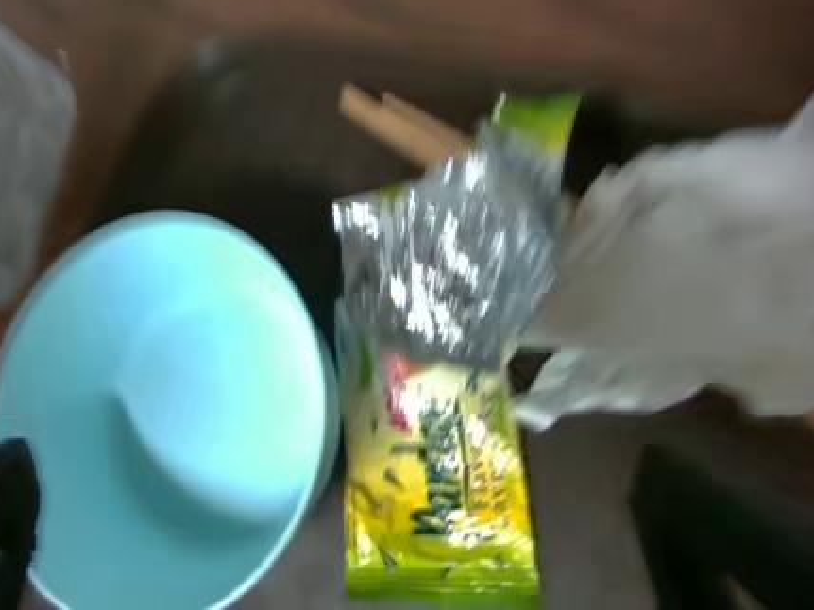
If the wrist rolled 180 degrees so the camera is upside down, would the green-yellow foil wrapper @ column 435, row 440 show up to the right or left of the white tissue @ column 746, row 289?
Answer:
Right.
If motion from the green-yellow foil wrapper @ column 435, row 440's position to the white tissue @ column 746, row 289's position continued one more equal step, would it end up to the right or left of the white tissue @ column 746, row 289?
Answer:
Right.
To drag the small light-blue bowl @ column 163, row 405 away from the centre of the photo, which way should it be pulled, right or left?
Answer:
Left.
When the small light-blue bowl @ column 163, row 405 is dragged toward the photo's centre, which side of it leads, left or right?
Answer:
Right.
